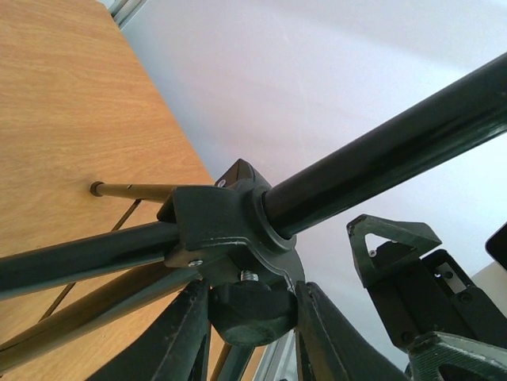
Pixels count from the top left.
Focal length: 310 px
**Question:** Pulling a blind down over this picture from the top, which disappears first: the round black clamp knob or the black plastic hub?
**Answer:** the black plastic hub

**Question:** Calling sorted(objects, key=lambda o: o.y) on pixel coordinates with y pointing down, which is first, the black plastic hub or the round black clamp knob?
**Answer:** the black plastic hub

